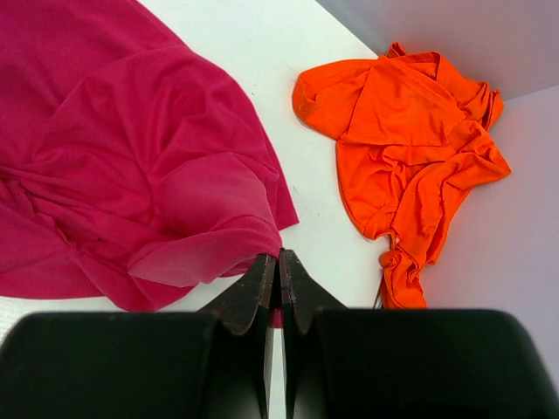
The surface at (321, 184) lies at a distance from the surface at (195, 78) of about 0.20 meters.
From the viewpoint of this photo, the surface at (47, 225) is 0.28 meters away.
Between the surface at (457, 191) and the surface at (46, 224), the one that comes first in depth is the surface at (46, 224).
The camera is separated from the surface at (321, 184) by 0.44 meters.
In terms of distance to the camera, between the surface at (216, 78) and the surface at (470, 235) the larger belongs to the surface at (470, 235).
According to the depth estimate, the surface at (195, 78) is 0.34 meters from the camera.
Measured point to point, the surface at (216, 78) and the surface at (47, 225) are 0.21 meters apart.
